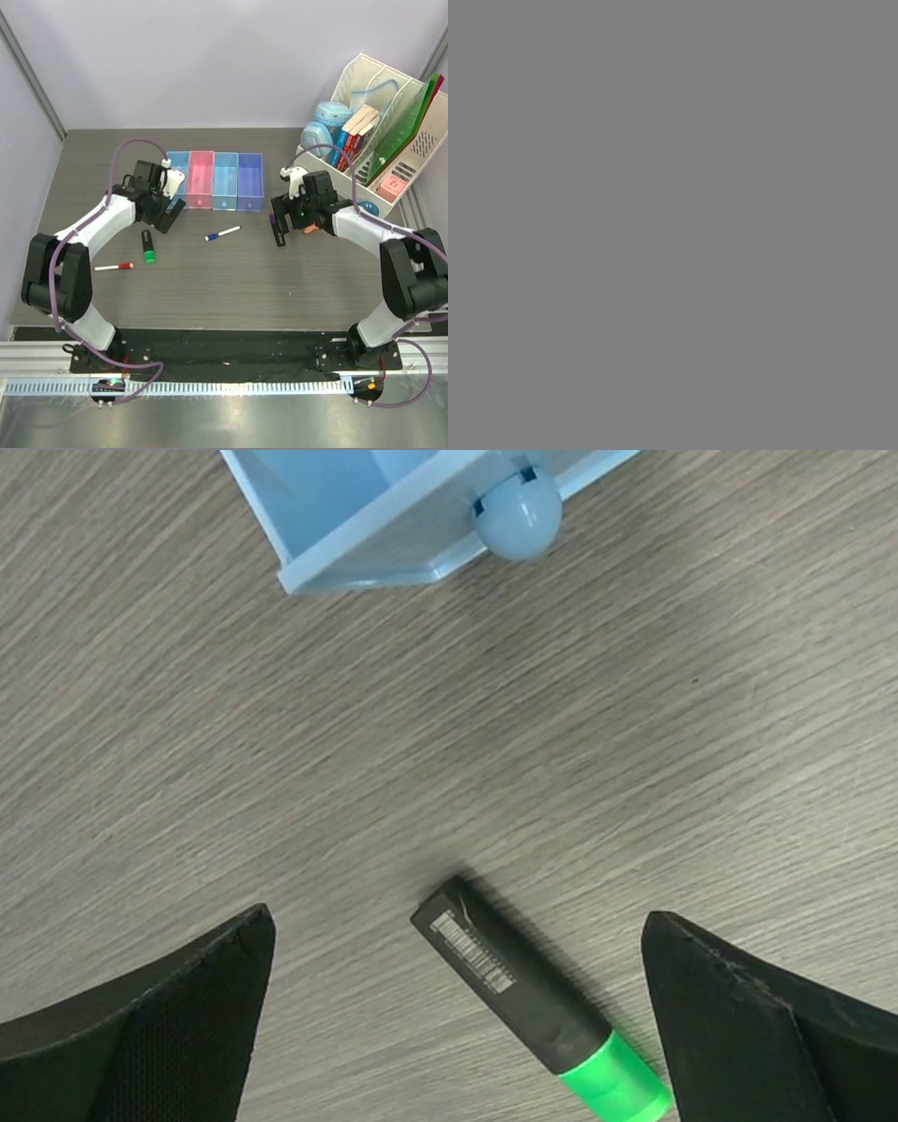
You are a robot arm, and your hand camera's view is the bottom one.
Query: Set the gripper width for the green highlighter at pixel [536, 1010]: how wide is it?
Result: ~1.0 inches
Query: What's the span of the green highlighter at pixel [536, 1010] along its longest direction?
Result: ~4.2 inches
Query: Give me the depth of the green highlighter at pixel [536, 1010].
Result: ~8.3 inches
